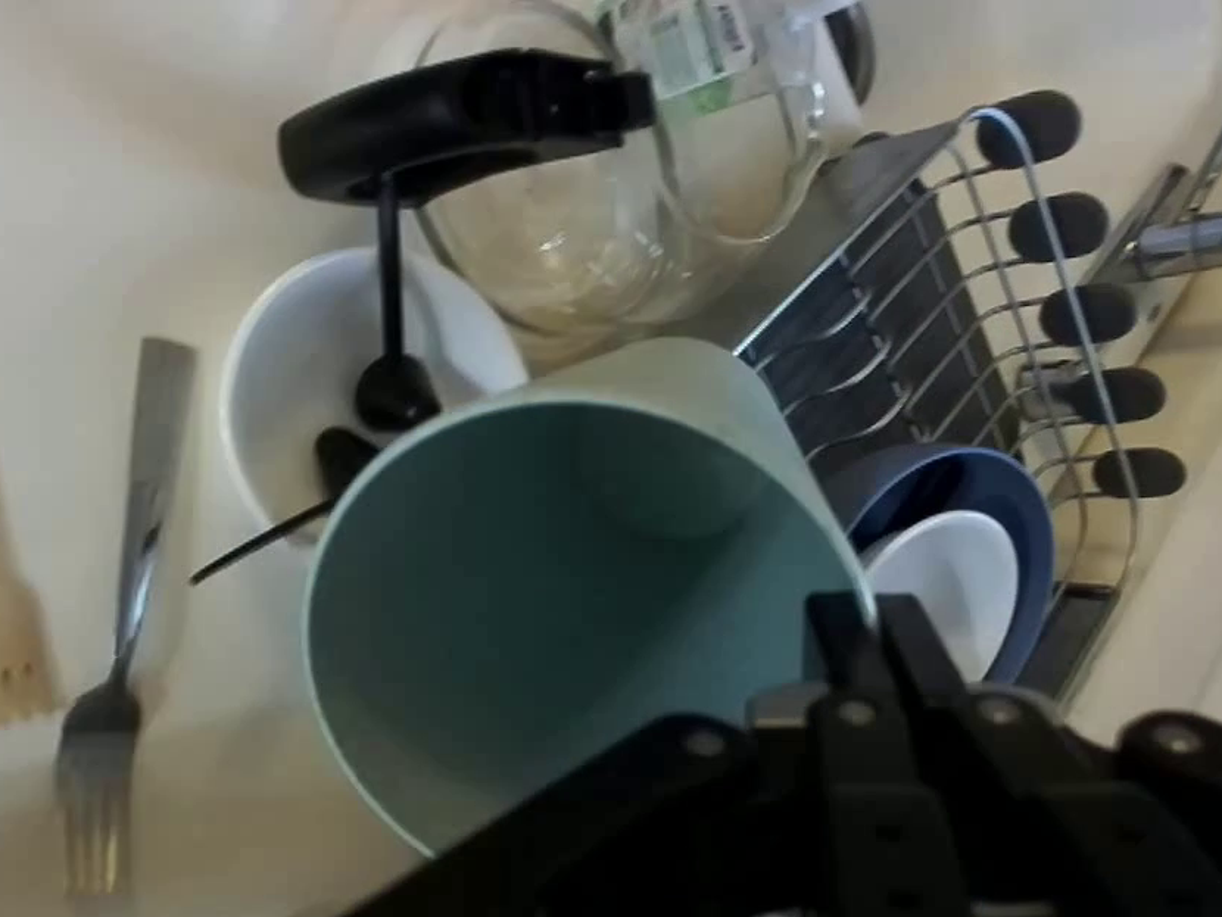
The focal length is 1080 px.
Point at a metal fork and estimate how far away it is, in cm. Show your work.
Location: (105, 716)
Endpoints: (81, 894), (155, 339)
Size in the image = sqrt((155 - 81)**2 + (894 - 339)**2) = 560 px
Physical size ~ 20.3 cm
Depth = focal length * physical size / size in the image = 1080 * 20.3 / 560 = 39.1 cm
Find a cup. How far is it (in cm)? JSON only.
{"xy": [510, 664], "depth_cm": 21.2}
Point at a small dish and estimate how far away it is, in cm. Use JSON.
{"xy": [306, 340], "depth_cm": 41.9}
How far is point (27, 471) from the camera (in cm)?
37.3
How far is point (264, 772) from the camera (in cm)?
43.4
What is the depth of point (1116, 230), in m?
0.949
